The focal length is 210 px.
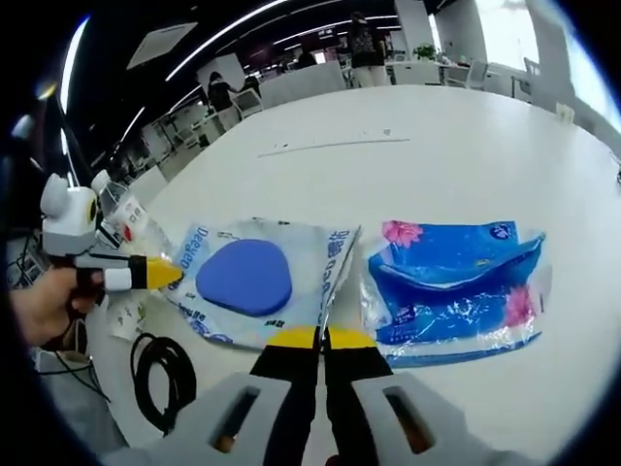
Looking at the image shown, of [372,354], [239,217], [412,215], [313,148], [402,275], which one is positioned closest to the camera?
[372,354]

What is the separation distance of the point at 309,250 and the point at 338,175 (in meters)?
0.13

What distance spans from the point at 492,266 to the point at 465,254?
1.49 inches

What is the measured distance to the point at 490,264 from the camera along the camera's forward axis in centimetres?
9.2

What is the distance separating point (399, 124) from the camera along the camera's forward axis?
0.32 m

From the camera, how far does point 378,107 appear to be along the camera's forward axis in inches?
16.69

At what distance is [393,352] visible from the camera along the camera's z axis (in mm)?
103

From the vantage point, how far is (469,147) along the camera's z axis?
8.91 inches

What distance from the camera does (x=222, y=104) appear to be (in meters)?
2.58

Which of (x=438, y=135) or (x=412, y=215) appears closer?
(x=412, y=215)

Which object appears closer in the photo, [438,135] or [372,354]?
[372,354]

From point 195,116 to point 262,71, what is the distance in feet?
8.83

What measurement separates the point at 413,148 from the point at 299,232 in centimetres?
21.1

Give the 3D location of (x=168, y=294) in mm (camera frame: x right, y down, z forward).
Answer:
(-175, 67, 181)

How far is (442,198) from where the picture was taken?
0.18 metres

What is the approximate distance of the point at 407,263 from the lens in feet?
0.46

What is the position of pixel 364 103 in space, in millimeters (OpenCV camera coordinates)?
(126, -377, 481)

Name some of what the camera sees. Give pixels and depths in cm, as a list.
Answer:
- white table (436,156): 22.8 cm
- glossy blue floral pack (453,294): 10.4 cm
